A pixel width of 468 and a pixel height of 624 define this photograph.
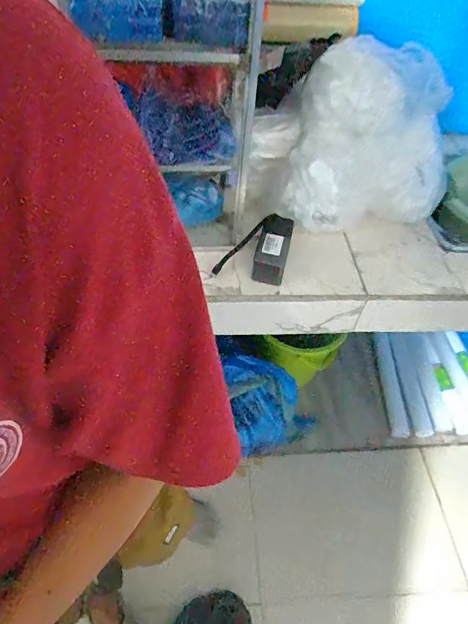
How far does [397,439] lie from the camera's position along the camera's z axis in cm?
138.7

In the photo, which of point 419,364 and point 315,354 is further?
point 419,364

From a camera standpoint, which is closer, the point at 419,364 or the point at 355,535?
the point at 355,535

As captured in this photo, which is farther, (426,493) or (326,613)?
(426,493)

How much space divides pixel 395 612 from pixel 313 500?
344 millimetres

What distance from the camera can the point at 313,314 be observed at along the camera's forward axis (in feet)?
2.366

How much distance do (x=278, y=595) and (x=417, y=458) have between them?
2.022 feet

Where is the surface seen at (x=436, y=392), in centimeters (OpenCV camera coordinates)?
(72.2, 28.7, 146.1)

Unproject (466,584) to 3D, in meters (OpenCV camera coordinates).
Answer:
(0.663, 0.779, 1.168)

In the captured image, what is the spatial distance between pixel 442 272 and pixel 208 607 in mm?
1013

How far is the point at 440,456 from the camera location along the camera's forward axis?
4.602 feet

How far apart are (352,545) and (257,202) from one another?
1059 millimetres

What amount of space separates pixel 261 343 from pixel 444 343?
2.398 feet

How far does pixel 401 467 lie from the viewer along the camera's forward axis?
1.341 metres

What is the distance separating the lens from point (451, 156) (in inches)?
40.71

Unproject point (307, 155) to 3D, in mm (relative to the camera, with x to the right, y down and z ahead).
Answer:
(124, -263, 687)

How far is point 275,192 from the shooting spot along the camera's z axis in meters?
0.769

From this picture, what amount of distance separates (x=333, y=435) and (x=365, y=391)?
0.653 feet

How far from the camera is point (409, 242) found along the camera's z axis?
0.786 meters

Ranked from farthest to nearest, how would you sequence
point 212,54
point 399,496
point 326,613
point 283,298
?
point 399,496
point 326,613
point 283,298
point 212,54

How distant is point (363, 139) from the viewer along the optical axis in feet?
2.338

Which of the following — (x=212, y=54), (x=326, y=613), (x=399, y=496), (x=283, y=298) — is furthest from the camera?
(x=399, y=496)

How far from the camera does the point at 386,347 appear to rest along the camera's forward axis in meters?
1.482
